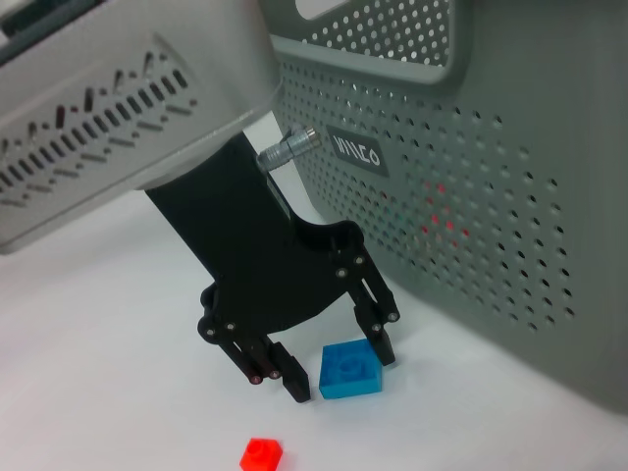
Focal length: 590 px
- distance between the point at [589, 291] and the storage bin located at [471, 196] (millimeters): 58
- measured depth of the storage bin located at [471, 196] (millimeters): 245
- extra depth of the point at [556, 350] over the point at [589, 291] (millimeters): 40
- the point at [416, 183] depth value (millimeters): 273
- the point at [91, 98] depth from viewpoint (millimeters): 164
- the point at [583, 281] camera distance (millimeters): 218
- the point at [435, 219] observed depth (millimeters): 280
